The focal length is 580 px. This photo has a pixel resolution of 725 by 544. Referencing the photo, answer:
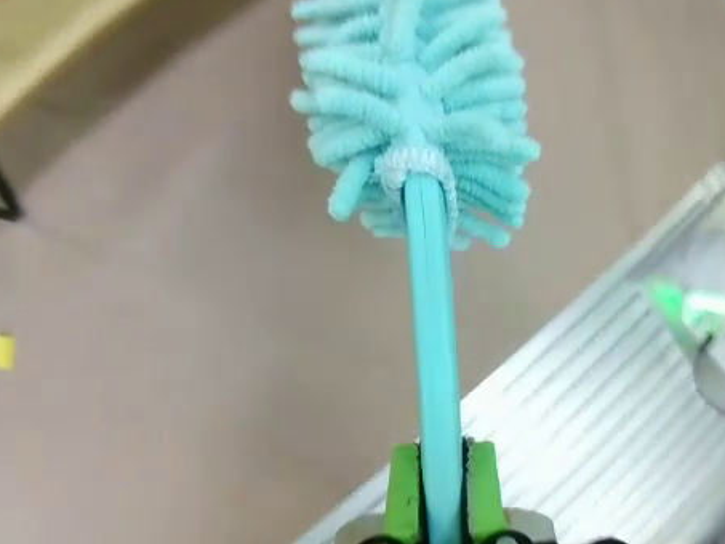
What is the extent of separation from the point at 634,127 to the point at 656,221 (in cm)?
10.4

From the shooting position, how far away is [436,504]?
0.409 ft

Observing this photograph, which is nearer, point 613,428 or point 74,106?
point 74,106

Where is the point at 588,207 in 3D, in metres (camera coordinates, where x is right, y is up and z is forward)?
(0.224, 0.068, 0.547)

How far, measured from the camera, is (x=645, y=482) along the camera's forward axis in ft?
2.309

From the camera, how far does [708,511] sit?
2.354ft

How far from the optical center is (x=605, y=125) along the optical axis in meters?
0.554

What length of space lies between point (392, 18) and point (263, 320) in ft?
1.243

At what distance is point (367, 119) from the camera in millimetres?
149

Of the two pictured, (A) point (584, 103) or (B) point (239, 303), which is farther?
(A) point (584, 103)

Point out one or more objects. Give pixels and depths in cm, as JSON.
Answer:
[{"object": "duster", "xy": [410, 63], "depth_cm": 15.5}]

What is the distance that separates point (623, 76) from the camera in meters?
0.559

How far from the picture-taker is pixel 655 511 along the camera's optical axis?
70.5 cm

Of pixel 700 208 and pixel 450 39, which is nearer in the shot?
pixel 450 39

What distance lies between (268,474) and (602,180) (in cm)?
43.6

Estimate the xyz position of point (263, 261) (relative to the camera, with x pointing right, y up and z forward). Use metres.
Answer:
(-0.088, 0.010, 0.506)

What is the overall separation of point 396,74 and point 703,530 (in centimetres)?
88.0

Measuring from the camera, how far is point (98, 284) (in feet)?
1.594
